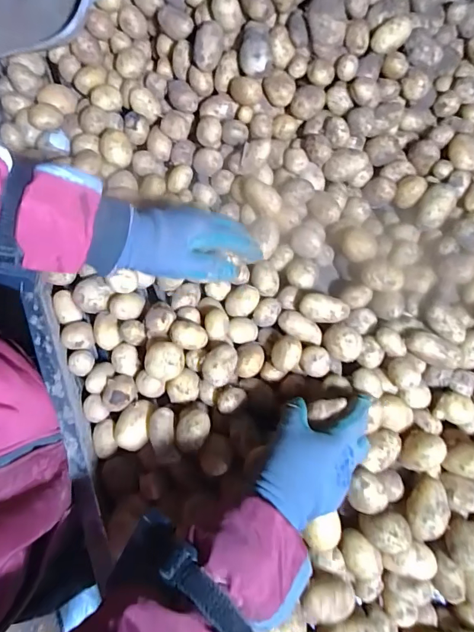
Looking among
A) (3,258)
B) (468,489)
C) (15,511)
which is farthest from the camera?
(468,489)

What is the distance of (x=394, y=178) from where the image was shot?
615 mm

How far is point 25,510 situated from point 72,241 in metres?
0.229

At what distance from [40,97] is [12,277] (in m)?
0.366

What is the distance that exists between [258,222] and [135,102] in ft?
0.902

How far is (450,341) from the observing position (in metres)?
0.523

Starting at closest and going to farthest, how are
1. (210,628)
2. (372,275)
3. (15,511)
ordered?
(210,628), (15,511), (372,275)

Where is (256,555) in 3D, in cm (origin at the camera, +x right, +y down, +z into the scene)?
(1.4, 18.0, 30.9)

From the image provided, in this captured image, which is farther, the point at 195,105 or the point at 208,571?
the point at 195,105

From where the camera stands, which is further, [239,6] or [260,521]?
[239,6]

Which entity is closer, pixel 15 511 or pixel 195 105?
pixel 15 511

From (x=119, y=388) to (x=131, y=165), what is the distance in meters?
0.332

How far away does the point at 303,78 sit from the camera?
608 mm

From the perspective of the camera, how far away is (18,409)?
320mm

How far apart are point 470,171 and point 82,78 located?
61.0cm

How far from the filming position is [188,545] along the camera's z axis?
1.063 feet

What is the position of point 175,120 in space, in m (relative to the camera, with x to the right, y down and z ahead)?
(-0.091, -0.291, 0.609)

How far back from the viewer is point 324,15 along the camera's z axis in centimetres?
53.3

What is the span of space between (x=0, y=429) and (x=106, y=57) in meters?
0.661

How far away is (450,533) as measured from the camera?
1.478ft

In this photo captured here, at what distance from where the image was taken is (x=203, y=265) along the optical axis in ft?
1.415

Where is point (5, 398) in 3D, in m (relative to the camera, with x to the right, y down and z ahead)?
(-0.171, 0.061, 0.303)

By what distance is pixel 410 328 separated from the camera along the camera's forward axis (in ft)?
1.770
